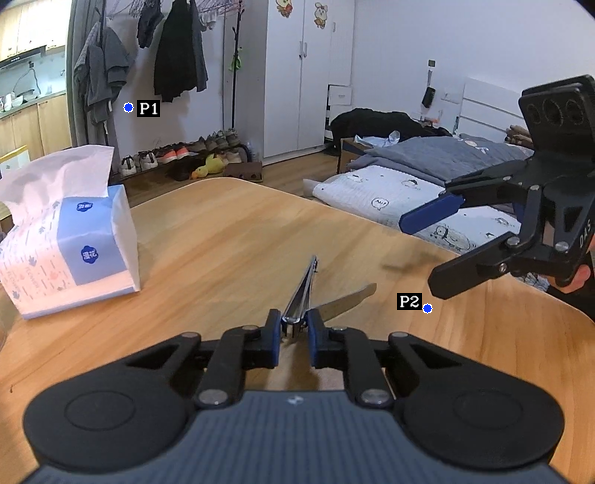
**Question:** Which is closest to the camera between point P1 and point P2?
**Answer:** Point P2

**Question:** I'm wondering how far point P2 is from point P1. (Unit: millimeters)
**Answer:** Roughly 1916 mm

